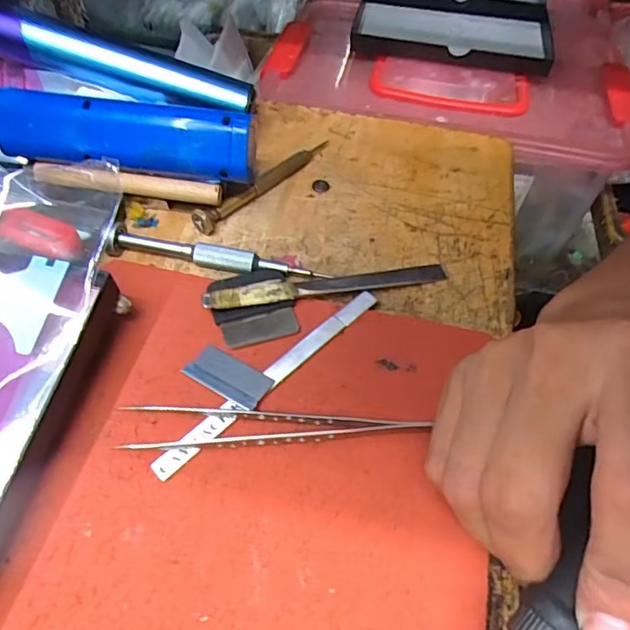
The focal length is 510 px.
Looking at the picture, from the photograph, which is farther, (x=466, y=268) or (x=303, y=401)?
(x=466, y=268)

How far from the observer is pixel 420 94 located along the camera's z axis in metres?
0.42

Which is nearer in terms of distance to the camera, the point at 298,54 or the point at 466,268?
the point at 466,268

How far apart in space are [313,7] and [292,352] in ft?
1.28

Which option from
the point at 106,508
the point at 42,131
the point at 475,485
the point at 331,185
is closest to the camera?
the point at 475,485

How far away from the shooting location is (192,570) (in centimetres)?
18.1

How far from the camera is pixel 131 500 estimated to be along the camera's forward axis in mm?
194

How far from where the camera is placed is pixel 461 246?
28.6cm

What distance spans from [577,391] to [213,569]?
136 millimetres

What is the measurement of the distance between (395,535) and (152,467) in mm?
96

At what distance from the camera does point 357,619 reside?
174mm

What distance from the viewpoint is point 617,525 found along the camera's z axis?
0.430 feet

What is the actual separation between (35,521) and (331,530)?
10.8 cm

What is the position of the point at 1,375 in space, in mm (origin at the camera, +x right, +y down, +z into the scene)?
(-119, 23, 194)

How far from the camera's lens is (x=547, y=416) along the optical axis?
154mm

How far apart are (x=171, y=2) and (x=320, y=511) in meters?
0.62

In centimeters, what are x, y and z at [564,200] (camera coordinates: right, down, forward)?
(21.1, -9.7, 43.6)

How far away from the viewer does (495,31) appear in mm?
473

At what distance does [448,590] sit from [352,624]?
36mm

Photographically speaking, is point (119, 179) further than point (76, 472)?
Yes

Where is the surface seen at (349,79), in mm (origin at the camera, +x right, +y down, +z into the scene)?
(30, -203, 442)

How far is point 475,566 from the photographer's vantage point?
0.19 m

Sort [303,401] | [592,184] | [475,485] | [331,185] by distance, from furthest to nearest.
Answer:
1. [592,184]
2. [331,185]
3. [303,401]
4. [475,485]
